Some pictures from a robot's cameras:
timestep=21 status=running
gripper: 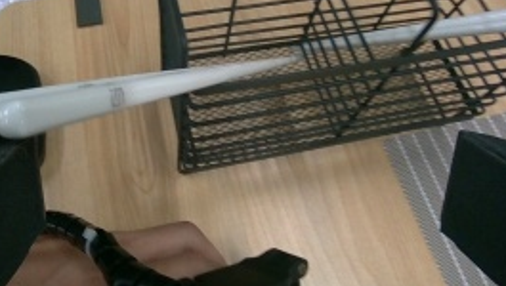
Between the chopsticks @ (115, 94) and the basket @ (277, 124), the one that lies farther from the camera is the basket.
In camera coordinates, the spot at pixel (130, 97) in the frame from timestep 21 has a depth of 10.8 cm.
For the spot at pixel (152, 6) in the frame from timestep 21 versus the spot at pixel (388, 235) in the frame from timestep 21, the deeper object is the spot at pixel (152, 6) in the frame from timestep 21.
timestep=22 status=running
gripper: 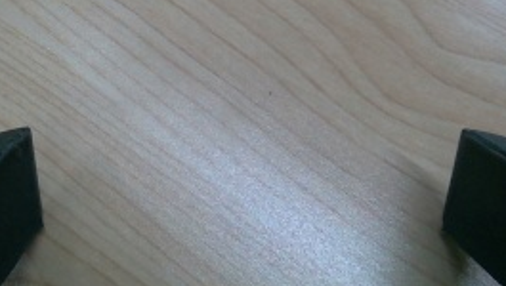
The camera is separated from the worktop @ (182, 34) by 11.6 cm.
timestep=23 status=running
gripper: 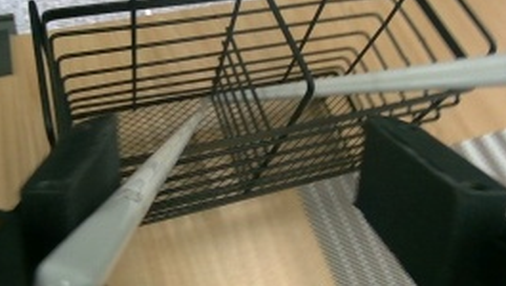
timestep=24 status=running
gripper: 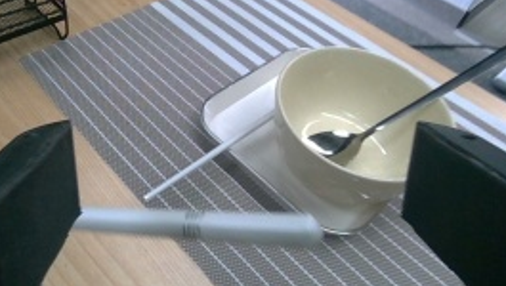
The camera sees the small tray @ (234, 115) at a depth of 34.9 cm.
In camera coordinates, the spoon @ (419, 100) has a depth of 30.6 cm.
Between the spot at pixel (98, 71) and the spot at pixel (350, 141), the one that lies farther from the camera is the spot at pixel (98, 71).
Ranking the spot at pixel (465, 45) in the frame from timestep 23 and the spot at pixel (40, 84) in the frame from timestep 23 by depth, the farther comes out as the spot at pixel (465, 45) in the frame from timestep 23.
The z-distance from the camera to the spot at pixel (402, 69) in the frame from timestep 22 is 11.9 cm.
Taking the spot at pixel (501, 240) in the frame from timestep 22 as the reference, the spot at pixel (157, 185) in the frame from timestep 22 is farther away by 2.0 cm.
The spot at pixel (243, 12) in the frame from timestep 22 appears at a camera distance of 12.2 cm.
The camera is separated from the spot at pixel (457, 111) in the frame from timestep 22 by 11.5 cm.
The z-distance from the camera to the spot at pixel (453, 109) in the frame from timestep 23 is 37.5 cm.
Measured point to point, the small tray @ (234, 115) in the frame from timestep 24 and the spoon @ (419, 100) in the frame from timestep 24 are 13.9 cm apart.
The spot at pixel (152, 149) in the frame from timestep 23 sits 29.3 cm from the camera.
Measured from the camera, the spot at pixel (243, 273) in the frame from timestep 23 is 27.4 cm away.
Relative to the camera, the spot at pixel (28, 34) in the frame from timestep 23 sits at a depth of 31.4 cm.
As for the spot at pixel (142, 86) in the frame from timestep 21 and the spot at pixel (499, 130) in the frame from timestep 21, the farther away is the spot at pixel (499, 130) in the frame from timestep 21.
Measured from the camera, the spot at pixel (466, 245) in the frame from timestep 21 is 8.7 cm away.
